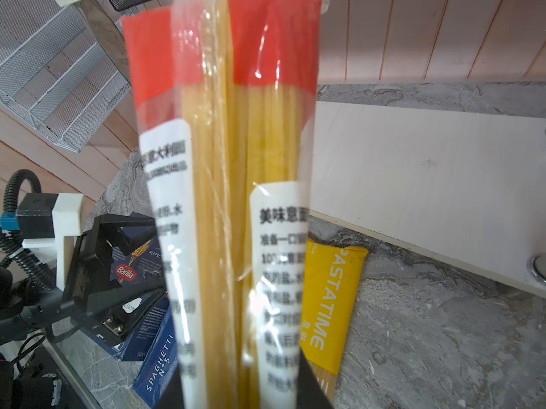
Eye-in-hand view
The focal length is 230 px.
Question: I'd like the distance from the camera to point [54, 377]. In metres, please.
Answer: 0.34 metres

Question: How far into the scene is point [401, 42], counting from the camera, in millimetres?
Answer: 474 millimetres

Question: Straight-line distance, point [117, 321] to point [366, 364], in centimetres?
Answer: 29 centimetres

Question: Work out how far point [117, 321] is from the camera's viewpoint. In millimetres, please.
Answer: 211 millimetres

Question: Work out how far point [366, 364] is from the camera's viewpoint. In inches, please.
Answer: 12 inches

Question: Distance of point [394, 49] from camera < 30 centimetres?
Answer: no

